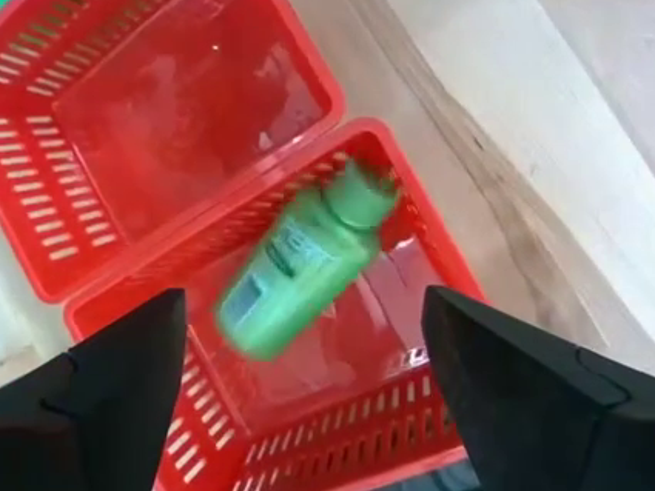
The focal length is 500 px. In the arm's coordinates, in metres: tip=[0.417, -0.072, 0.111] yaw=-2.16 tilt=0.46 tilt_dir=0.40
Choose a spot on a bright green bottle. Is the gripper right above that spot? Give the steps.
Bright green bottle: at (301, 270)
Spot straight below the gripper: (396, 245)
Offset right in the picture: about -0.029 m
Offset up in the picture: about -0.005 m
Picture right, in the arm's axes = (cos(yaw), sin(yaw)) = (cos(-2.16), sin(-2.16)) = (-0.556, -0.831)
Picture up, in the arm's axes = (-sin(yaw), cos(yaw)) = (0.831, -0.556)
Move = offset right * picture right + offset up * picture up = -0.029 * (-0.556, -0.831) + (-0.005) * (0.831, -0.556) = (0.012, 0.027) m
Goal = tip + move = (0.417, -0.072) + (0.012, 0.027) = (0.429, -0.045) m
Length of the move = sqrt(0.012^2 + 0.027^2) = 0.030 m
Lined up (within 0.02 m)? 0.030 >= 0.02, so no
